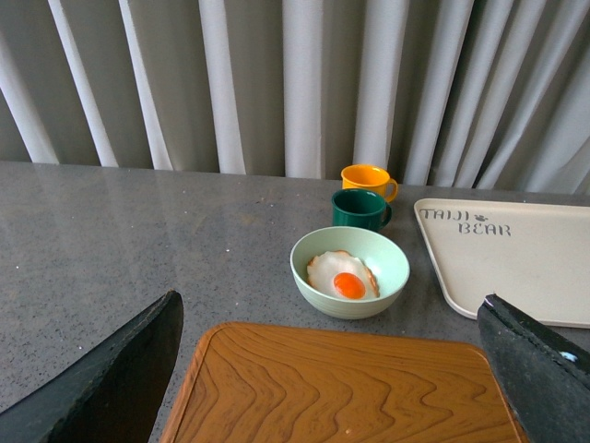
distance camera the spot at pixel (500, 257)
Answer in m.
0.498

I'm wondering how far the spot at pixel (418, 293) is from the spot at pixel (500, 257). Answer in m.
0.148

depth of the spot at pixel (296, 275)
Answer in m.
0.379

